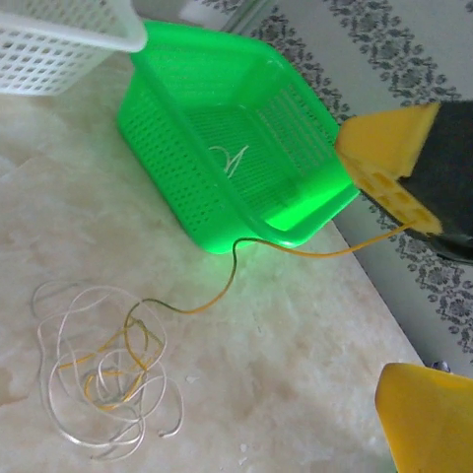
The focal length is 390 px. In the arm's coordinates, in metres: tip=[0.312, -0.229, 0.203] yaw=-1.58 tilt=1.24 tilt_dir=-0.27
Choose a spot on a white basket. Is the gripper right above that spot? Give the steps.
White basket: at (12, 46)
Going straight down, the gripper lands: left of the image
Offset right in the image ≈ -0.081 m (measured in the arm's xy plane; from this camera angle, the point appears right of the landing spot)
Offset up in the image ≈ 0.253 m
Image right, in the arm's axes = (cos(yaw), sin(yaw)) = (cos(-1.58), sin(-1.58)) = (-0.009, -1.000)
Image up, in the arm's axes = (-sin(yaw), cos(yaw)) = (1.000, -0.009)
Move = offset right × image right + offset up × image up = -0.081 × (-0.009, -1.000) + 0.253 × (1.000, -0.009) = (0.254, 0.079) m
Goal = tip + move = (0.312, -0.229) + (0.254, 0.079) = (0.566, -0.150) m
Distance to move = √(0.254² + 0.079²) = 0.266 m
Lined up (within 0.02 m)? 0.266 ≥ 0.02, so no
